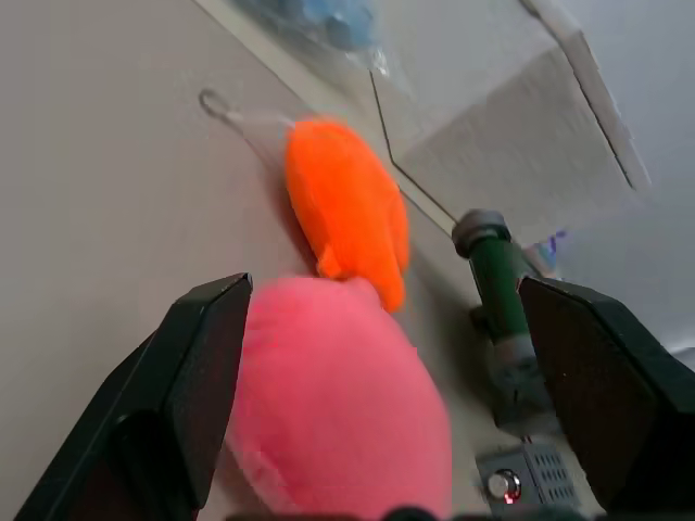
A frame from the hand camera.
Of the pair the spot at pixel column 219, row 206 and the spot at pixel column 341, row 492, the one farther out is the spot at pixel column 219, row 206.
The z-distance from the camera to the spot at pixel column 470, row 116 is 38.5 cm.
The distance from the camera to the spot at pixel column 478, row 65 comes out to 37.9 cm.
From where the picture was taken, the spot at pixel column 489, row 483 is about 24.6 cm away.
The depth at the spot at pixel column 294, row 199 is 20.7 cm.
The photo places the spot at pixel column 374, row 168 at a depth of 23.2 cm.
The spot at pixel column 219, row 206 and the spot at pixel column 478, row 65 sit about 29.8 cm from each other.
